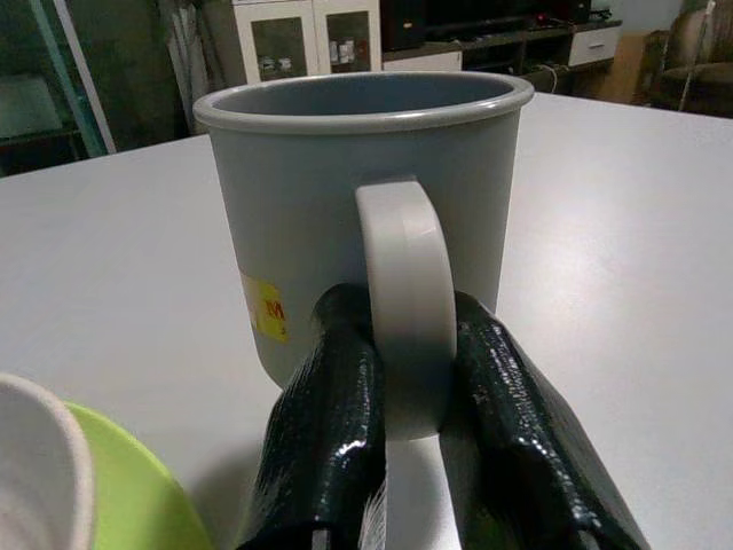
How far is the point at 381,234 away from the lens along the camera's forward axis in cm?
7.2

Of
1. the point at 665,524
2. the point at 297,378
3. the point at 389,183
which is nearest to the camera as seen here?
the point at 297,378

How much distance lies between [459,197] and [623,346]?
6.59 inches

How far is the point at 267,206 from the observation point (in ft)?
0.339

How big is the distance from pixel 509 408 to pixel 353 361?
0.072 feet

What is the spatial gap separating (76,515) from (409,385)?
8.3 centimetres

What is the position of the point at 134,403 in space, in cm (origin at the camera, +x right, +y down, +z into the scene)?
(-10.4, 6.2, 20.9)

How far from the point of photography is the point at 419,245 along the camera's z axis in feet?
0.231

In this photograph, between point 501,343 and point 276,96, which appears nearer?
point 501,343

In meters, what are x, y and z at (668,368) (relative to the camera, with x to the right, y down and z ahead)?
(0.136, 0.045, 0.207)

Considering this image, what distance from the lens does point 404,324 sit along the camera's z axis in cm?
6.8

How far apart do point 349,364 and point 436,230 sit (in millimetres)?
25

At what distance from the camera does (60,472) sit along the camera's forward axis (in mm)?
121

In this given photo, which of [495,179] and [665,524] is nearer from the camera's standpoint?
[495,179]

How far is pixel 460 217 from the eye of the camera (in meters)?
0.104

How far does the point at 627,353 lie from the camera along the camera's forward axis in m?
0.217

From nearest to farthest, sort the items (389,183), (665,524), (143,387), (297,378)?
(297,378)
(389,183)
(665,524)
(143,387)

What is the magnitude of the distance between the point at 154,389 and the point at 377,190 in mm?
183

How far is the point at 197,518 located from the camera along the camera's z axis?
0.149 m

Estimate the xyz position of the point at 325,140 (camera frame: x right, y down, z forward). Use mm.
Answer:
(-8, -24, 88)

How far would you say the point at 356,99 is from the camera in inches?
6.29

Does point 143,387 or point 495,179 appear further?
point 143,387

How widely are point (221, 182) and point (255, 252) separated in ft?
0.069
